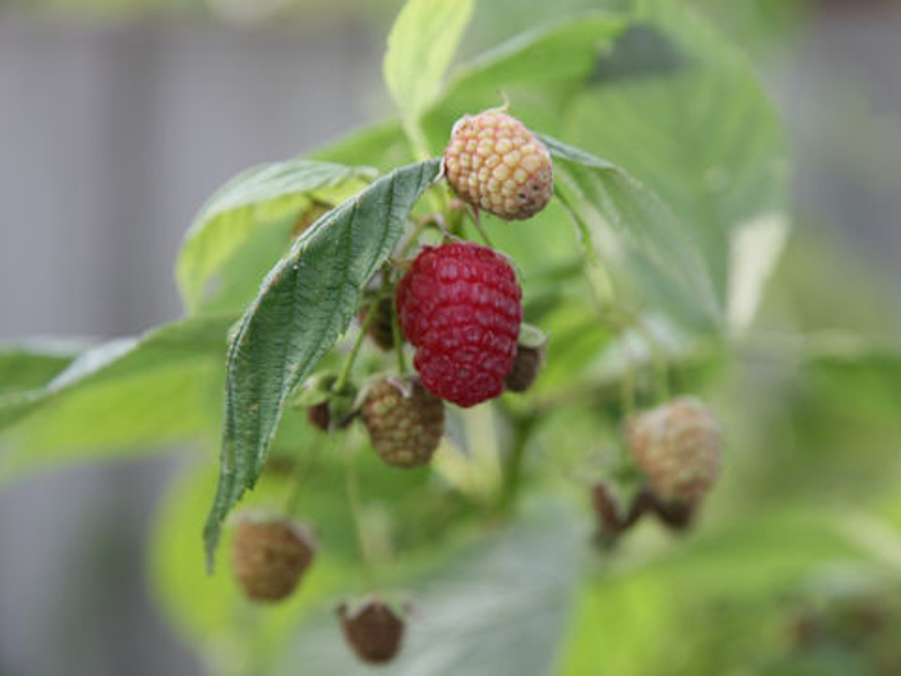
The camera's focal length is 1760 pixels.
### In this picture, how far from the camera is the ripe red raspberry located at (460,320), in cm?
24.2

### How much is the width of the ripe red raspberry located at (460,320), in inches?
0.7

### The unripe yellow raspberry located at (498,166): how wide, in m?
0.013

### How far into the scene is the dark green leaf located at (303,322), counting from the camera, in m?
0.230

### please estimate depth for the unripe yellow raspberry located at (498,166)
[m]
0.233

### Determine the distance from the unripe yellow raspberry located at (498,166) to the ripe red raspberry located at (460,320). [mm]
23

